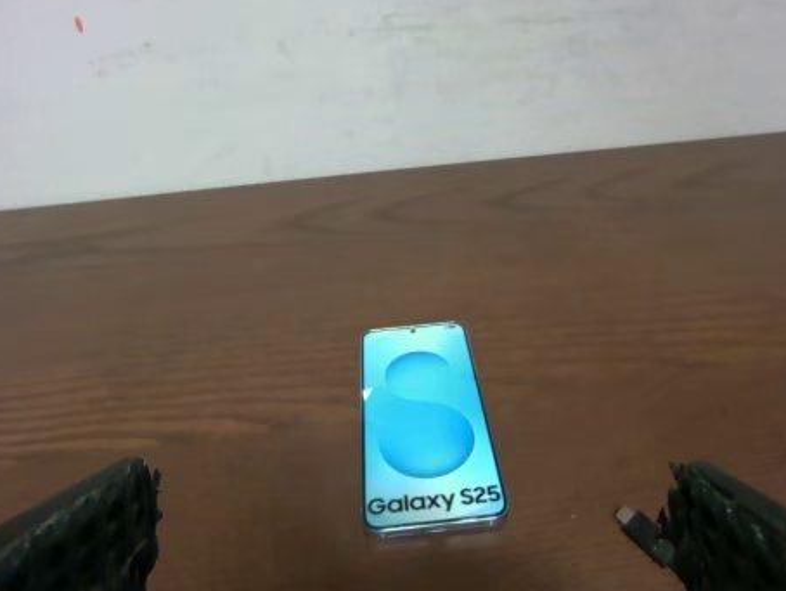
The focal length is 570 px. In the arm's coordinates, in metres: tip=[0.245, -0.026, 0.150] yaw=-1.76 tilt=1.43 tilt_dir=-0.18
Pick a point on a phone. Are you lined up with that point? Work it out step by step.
Phone: pixel (433, 486)
Going straight down, the gripper lands: below the picture
Gap right in the picture ≈ 0.007 m
Gap up in the picture ≈ 0.114 m
Picture right, in the arm's axes = (cos(yaw), sin(yaw)) = (cos(-1.76), sin(-1.76)) = (-0.188, -0.982)
Picture up, in the arm's axes = (-sin(yaw), cos(yaw)) = (0.982, -0.188)
Move = gap right × picture right + gap up × picture up = 0.007 × (-0.188, -0.982) + 0.114 × (0.982, -0.188) = (0.111, -0.028) m
Target = tip + move = (0.245, -0.026) + (0.111, -0.028) = (0.356, -0.054) m
Distance to move = √(0.111² + (-0.028)²) = 0.114 m
Lined up (within 0.02 m)? 0.114 ≥ 0.02, so no
